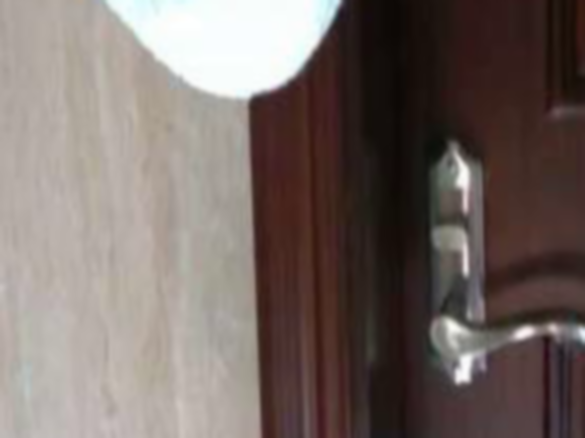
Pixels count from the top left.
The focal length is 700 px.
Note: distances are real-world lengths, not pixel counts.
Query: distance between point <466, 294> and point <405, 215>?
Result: Approx. 0.068 m.
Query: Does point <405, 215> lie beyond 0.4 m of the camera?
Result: Yes.
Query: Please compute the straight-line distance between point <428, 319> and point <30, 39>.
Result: Approx. 0.375 m.
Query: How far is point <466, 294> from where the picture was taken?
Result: Approx. 0.570 m.
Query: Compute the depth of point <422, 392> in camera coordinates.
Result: Approx. 0.604 m.
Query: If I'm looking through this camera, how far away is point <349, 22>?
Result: Approx. 0.477 m.
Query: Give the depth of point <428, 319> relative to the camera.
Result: Approx. 0.590 m.
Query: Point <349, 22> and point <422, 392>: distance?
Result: Approx. 0.257 m.
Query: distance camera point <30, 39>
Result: Approx. 0.568 m.
